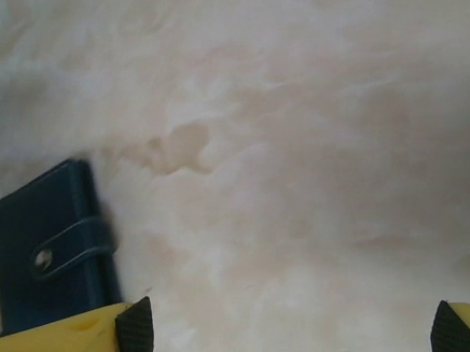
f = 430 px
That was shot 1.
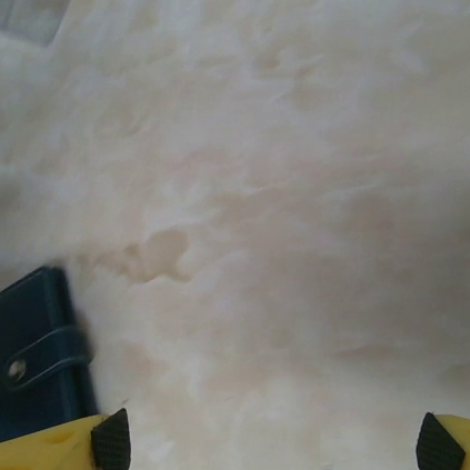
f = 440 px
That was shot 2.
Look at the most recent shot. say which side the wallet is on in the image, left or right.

left

